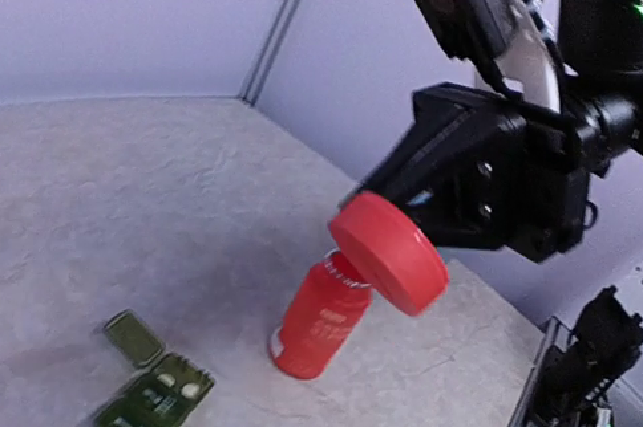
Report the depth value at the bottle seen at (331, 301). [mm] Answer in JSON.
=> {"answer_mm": 337}
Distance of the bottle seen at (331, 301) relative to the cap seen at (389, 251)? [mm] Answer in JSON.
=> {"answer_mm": 174}
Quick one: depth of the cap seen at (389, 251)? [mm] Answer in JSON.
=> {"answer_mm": 165}
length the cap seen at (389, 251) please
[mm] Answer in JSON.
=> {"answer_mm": 49}
